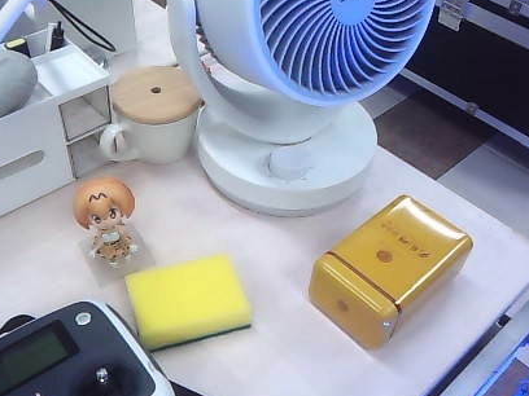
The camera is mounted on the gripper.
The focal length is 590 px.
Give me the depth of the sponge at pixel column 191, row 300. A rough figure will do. 53 centimeters.
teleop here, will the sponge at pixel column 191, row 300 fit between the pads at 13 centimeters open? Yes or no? Yes.
